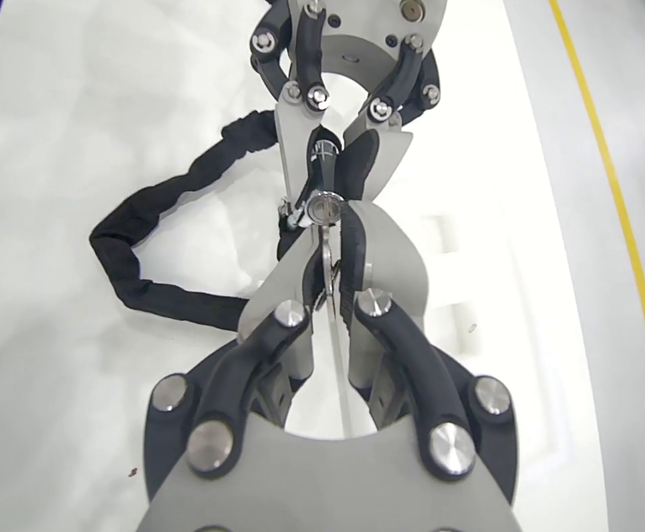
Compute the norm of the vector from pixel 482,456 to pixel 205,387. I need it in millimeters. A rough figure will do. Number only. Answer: 61
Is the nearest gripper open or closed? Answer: Nearly closed, holding something thin.
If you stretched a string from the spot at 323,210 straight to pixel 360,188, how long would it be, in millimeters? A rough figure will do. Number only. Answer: 18
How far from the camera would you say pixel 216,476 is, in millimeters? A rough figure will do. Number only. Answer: 60
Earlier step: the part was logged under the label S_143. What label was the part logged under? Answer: The part was logged under the label S_143.
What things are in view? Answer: Two grey and black robot grippers, a small shiny metal item between them, a black fabric-like loop, a white surface and a yellow floor line.
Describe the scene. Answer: Two grey and black robot grippers face each other over a white surface, with a small shiny metal item between their fingertips. A black fabric-like loop extends to the left. On the right, a grey floor with a yellow line is visible.
